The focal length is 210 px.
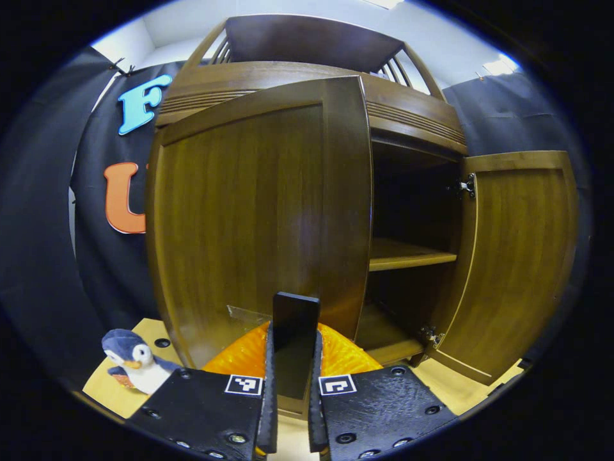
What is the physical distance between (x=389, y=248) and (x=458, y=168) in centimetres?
23.9

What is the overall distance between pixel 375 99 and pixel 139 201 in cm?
74.6

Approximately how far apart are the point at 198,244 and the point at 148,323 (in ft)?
2.233

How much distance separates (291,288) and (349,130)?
135 mm

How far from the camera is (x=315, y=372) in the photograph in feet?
0.231

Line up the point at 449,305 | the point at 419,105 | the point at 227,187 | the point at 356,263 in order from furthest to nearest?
1. the point at 449,305
2. the point at 419,105
3. the point at 227,187
4. the point at 356,263

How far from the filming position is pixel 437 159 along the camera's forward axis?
0.297 meters

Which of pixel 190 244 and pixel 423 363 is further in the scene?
pixel 423 363

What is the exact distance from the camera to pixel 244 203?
0.153m

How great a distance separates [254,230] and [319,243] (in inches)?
1.99

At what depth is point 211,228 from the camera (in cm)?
16.6

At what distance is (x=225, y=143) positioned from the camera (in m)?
0.152

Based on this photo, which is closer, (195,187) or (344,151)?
(344,151)

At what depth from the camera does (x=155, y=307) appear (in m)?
0.570

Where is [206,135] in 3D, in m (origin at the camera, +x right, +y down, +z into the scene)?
(-0.093, -0.103, 0.157)

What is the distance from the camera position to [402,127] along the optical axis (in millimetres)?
252

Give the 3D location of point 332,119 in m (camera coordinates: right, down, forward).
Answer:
(0.020, -0.090, 0.126)

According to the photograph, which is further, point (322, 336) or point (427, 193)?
point (427, 193)

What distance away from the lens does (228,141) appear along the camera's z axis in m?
0.152

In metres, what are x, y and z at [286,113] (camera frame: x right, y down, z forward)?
(-0.014, -0.105, 0.137)

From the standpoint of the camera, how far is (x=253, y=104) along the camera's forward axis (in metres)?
0.140

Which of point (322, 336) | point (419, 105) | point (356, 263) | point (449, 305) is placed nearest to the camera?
point (322, 336)

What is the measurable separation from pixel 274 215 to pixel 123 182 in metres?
0.731
